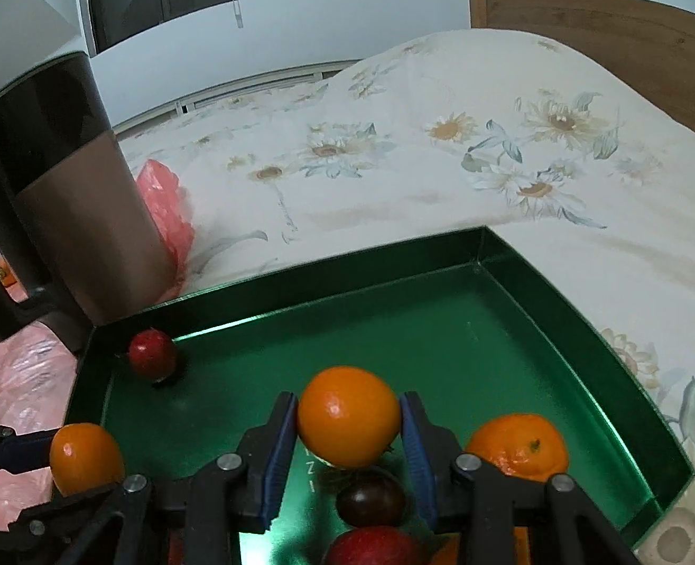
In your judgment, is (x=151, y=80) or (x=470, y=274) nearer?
(x=470, y=274)

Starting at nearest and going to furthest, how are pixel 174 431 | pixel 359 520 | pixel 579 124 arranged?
pixel 359 520
pixel 174 431
pixel 579 124

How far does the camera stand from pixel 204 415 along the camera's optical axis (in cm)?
15.5

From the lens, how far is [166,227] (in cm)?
28.8

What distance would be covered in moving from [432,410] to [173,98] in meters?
2.048

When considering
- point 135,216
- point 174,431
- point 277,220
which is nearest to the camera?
point 174,431

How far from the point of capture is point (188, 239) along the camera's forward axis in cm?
30.0

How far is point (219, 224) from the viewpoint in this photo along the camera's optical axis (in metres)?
0.313

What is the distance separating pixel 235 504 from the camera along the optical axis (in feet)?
0.196

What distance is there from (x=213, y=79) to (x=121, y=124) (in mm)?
638

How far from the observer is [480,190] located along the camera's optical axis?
12.21 inches

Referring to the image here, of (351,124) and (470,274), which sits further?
(351,124)

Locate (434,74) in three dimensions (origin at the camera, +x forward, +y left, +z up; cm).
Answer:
(55.2, -17.5, 43.2)

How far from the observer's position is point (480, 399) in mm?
148

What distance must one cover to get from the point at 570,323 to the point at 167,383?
24.5 centimetres

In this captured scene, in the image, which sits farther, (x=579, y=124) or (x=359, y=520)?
(x=579, y=124)

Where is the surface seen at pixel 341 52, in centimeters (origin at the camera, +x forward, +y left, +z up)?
(153.0, 3.4, 133.5)

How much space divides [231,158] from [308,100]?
46.0 cm

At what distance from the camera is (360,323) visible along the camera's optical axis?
0.199 metres

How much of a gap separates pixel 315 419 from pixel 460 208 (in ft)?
0.798

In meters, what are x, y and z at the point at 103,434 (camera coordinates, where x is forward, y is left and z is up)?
(0.100, 0.108, -0.063)

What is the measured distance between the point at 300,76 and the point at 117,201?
5.915ft

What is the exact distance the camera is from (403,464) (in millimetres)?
128
